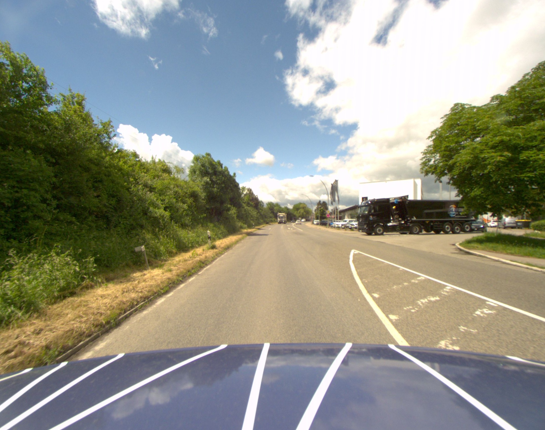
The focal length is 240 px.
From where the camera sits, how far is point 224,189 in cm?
2632

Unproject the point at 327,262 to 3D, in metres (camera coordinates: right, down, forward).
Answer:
(2.03, 1.79, 9.06)

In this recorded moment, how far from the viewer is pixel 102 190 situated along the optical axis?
10366mm

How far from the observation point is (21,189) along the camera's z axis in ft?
21.8

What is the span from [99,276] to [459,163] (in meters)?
17.4

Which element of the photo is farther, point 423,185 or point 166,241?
point 423,185

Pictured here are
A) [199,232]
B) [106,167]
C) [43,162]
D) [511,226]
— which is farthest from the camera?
[511,226]

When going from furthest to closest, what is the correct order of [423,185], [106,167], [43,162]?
[423,185] > [106,167] > [43,162]

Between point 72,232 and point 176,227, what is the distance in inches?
263

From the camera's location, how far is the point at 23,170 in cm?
652

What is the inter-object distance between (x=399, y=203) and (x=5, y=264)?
2725 cm

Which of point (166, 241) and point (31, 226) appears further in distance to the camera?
point (166, 241)

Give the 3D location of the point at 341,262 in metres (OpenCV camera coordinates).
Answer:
(2.56, 1.79, 9.07)

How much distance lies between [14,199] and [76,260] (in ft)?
7.30

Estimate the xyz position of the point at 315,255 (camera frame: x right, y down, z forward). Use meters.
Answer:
(1.88, 1.83, 10.83)

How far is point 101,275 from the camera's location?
7489mm

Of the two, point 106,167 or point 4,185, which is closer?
point 4,185

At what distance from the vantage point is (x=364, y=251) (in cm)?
1236

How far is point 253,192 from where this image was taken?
70687 mm

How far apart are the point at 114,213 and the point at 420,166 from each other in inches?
685

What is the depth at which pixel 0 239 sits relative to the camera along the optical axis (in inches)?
240

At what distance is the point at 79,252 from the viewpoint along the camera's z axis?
7526 mm

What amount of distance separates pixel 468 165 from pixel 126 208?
645 inches
